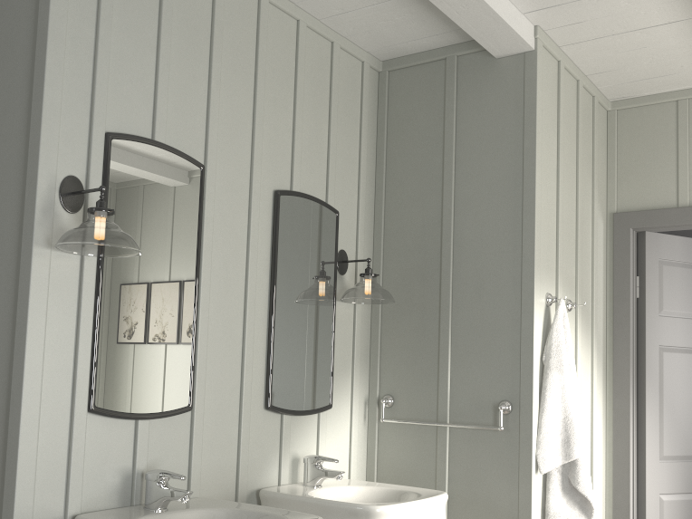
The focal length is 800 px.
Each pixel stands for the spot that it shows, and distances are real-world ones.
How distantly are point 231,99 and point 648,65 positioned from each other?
6.55ft

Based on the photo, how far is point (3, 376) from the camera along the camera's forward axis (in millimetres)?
2180

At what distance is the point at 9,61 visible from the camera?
2.36 metres

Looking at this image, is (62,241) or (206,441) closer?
(62,241)

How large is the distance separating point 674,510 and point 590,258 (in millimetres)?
1322

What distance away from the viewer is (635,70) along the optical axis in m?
3.80

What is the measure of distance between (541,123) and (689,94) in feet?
3.61

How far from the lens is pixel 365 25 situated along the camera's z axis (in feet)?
11.2

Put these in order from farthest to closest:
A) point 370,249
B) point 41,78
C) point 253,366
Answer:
1. point 370,249
2. point 253,366
3. point 41,78

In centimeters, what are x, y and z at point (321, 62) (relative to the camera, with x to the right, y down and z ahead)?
(-10, -82, 339)

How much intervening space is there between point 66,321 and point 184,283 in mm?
468

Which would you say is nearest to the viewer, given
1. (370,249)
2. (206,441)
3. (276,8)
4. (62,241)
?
(62,241)

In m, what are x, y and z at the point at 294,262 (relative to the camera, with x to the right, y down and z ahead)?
(-0.20, 0.01, 3.13)

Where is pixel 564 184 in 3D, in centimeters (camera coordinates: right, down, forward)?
(97, -33, 361)

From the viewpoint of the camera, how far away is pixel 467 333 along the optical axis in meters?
3.35

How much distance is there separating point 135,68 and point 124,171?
0.34 m

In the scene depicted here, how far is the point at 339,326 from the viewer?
3392mm

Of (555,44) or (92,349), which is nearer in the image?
(92,349)

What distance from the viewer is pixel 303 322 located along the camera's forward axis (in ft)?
10.4

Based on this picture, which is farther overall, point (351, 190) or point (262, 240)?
point (351, 190)

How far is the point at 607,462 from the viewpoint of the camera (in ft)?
12.9

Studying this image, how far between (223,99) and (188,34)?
248 millimetres

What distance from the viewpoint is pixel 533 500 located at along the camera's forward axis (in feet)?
10.2
